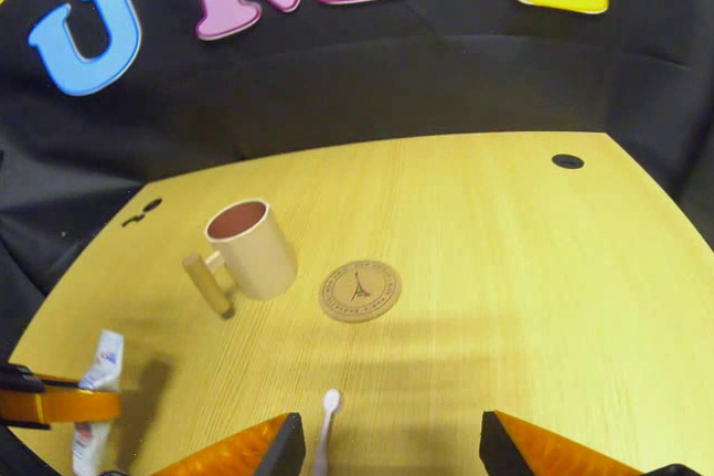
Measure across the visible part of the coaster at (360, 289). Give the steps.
Real size: about 8.8 cm
Opposite edges: (320, 291), (400, 291)
Size in pixels = 400 - 320 = 80 px
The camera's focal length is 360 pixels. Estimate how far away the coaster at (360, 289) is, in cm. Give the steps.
Distance from the camera = focal length * real size / size in pixels = 360 * 8.8 / 80 = 39.6 cm
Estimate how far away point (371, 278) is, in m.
0.390
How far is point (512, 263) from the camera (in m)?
0.363
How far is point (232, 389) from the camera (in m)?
0.314
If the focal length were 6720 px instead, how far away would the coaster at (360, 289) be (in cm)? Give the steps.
Distance from the camera = focal length * real size / size in pixels = 6720 * 8.8 / 80 = 739.2 cm
